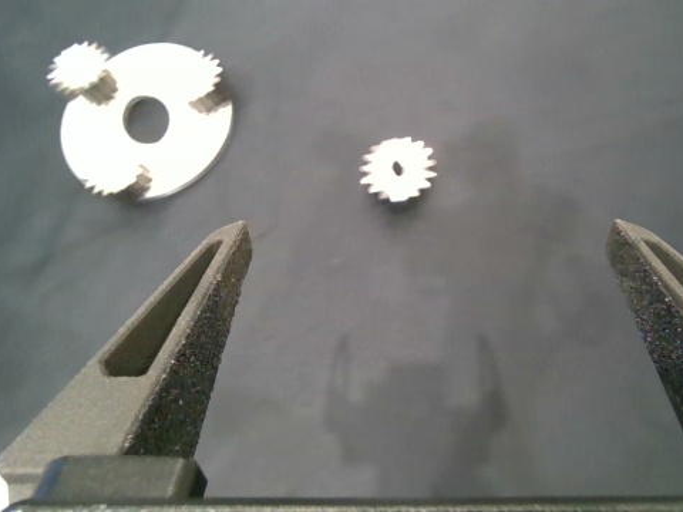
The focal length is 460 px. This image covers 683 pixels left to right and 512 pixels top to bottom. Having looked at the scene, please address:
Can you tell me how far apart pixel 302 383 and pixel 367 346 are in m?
0.06

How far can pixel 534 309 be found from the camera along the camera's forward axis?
1.114 ft

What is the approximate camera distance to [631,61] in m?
0.37

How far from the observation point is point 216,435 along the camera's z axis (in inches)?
13.88

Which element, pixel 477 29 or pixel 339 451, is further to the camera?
pixel 477 29

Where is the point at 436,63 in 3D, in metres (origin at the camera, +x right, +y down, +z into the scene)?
(0.083, -0.168, 0.395)

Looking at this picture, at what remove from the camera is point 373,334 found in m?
0.35

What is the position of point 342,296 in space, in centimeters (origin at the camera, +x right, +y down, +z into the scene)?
(0.1, 3.2, 36.2)

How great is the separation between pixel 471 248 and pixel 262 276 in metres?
0.17

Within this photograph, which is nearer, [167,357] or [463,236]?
[167,357]

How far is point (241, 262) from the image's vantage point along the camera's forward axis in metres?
0.12

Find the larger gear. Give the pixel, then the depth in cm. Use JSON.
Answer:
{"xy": [399, 169], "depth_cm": 35.9}

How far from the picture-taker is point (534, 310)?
339mm

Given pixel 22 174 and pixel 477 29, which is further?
pixel 22 174

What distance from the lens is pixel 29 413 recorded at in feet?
1.24

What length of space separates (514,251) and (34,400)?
0.39m

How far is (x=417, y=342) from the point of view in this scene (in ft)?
1.14
